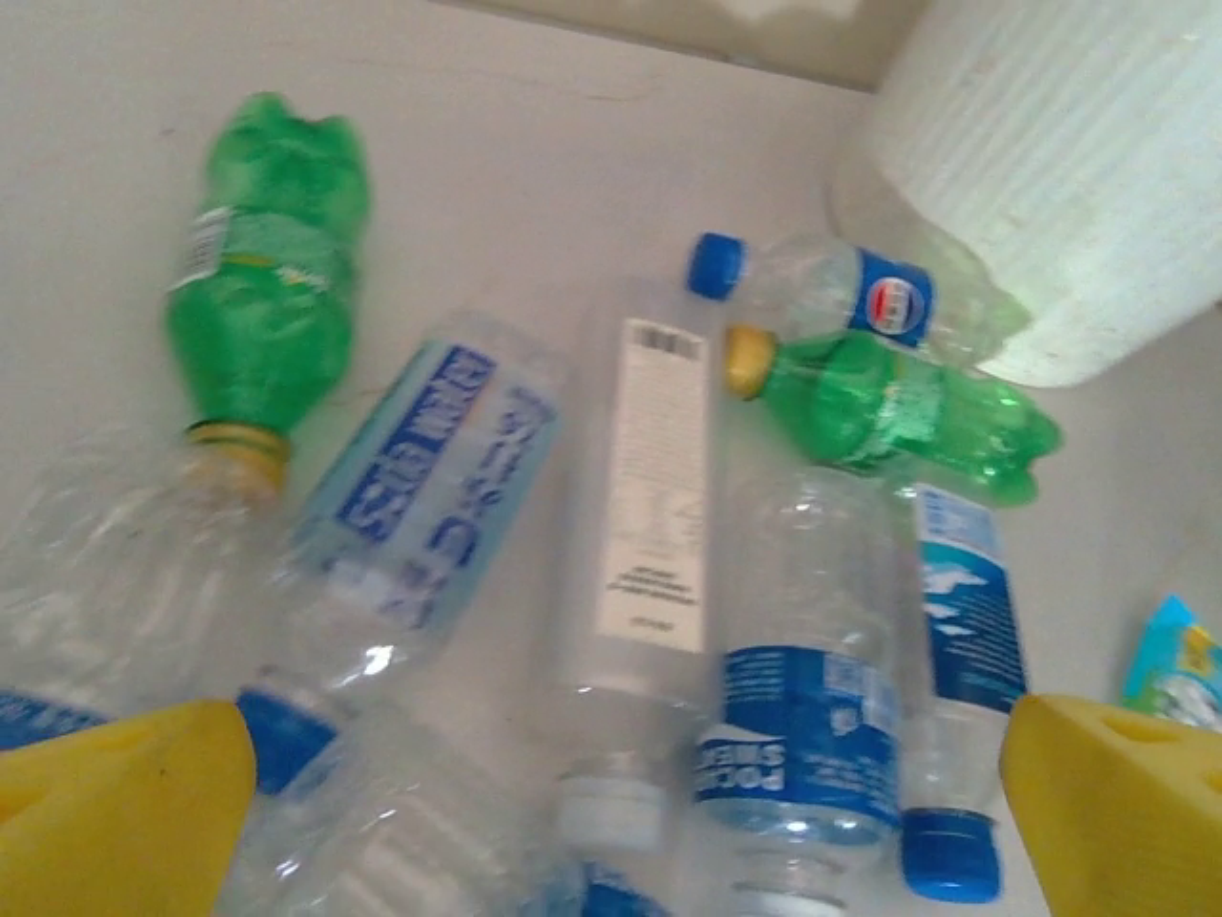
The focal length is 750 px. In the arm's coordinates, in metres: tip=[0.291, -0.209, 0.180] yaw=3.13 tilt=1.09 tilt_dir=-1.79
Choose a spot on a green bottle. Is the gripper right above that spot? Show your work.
Green bottle: pixel (270, 289)
Where the gripper would land: (466, 842)
Gap right in the picture ≈ -0.079 m
Gap up in the picture ≈ 0.156 m
Picture right, in the arm's axes = (cos(yaw), sin(yaw)) = (cos(3.13), sin(3.13)) = (-1.000, 0.012)
Picture up, in the arm's axes = (-sin(yaw), cos(yaw)) = (-0.012, -1.000)
Move = gap right · picture right + gap up · picture up = -0.079 · (-1.000, 0.012) + 0.156 · (-0.012, -1.000) = (0.077, -0.157) m
Goal = tip + move = (0.291, -0.209) + (0.077, -0.157) = (0.368, -0.366) m
Distance to move = √(0.077² + (-0.157)²) = 0.175 m
Lined up (within 0.02 m)? 0.175 ≥ 0.02, so no
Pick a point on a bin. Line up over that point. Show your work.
Bin: pixel (1051, 172)
Where the gripper would land: (466, 842)
Gap right in the picture ≈ 0.230 m
Gap up in the picture ≈ 0.278 m
Picture right, in the arm's axes = (cos(yaw), sin(yaw)) = (cos(3.13), sin(3.13)) = (-1.000, 0.012)
Picture up, in the arm's axes = (-sin(yaw), cos(yaw)) = (-0.012, -1.000)
Move = gap right · picture right + gap up · picture up = 0.230 · (-1.000, 0.012) + 0.278 · (-0.012, -1.000) = (-0.233, -0.275) m
Goal = tip + move = (0.291, -0.209) + (-0.233, -0.275) = (0.058, -0.484) m
Distance to move = √((-0.233)² + (-0.275)²) = 0.360 m
Lined up to begin with (within 0.02 m)? 0.360 ≥ 0.02, so no
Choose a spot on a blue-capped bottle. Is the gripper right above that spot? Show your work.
Blue-capped bottle: pixel (841, 298)
Where the gripper would land: (466, 842)
Gap right in the picture ≈ 0.150 m
Gap up in the picture ≈ 0.232 m
Picture right, in the arm's axes = (cos(yaw), sin(yaw)) = (cos(3.13), sin(3.13)) = (-1.000, 0.012)
Picture up, in the arm's axes = (-sin(yaw), cos(yaw)) = (-0.012, -1.000)
Move = gap right · picture right + gap up · picture up = 0.150 · (-1.000, 0.012) + 0.232 · (-0.012, -1.000) = (-0.153, -0.230) m
Goal = tip + move = (0.291, -0.209) + (-0.153, -0.230) = (0.138, -0.439) m
Distance to move = √((-0.153)² + (-0.230)²) = 0.276 m
Lined up (within 0.02 m)? 0.276 ≥ 0.02, so no
